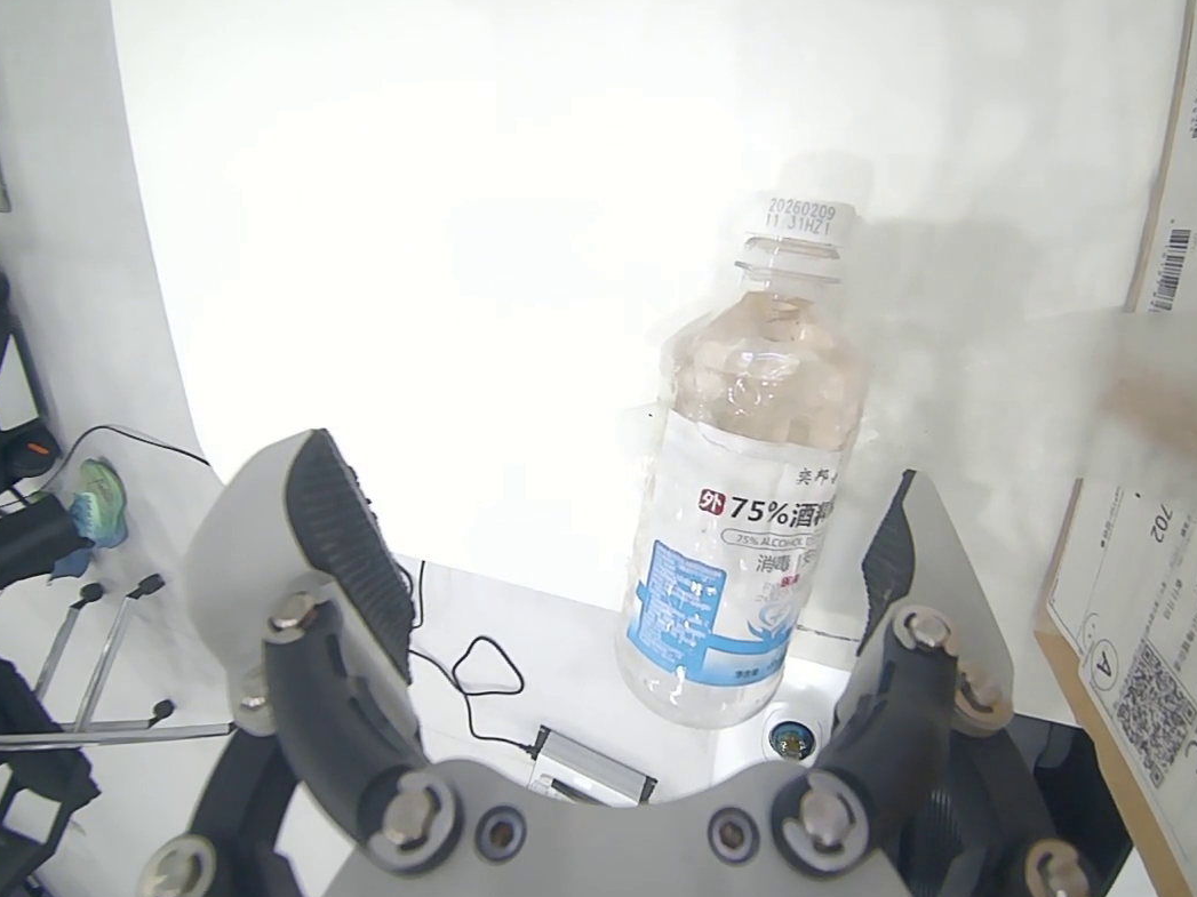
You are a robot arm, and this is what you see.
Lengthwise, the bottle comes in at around seventeen centimetres.
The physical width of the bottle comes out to five centimetres.
